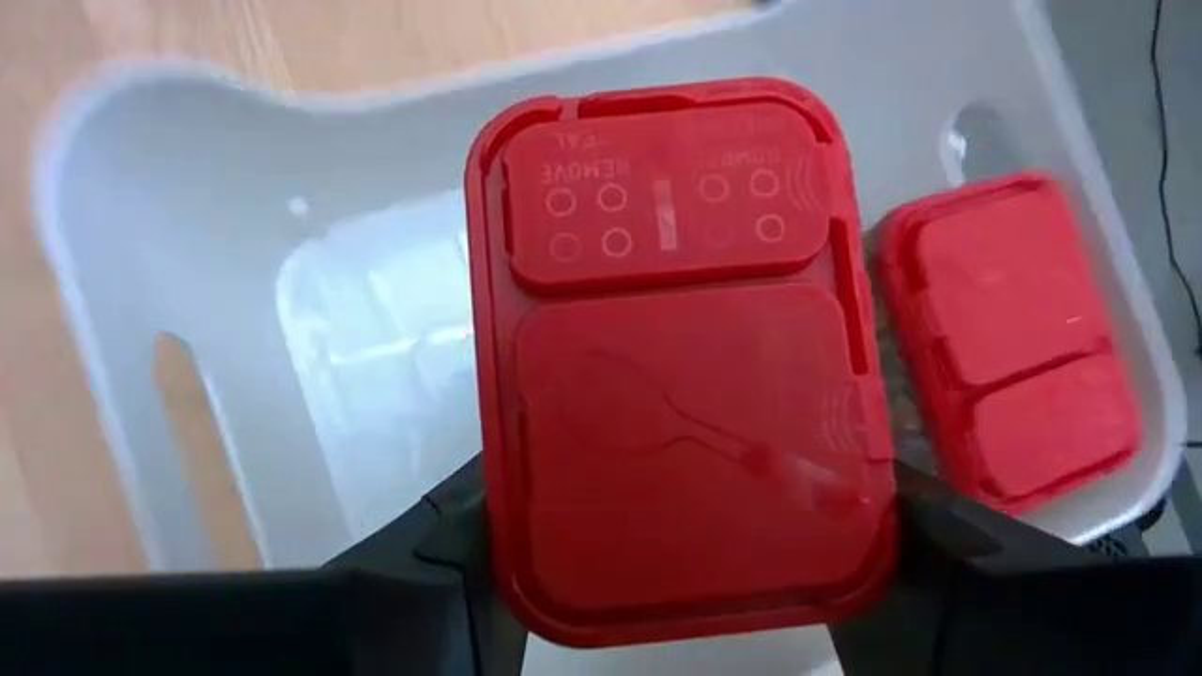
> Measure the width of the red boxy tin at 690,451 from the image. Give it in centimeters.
4.6cm
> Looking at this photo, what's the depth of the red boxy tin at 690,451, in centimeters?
6.8cm
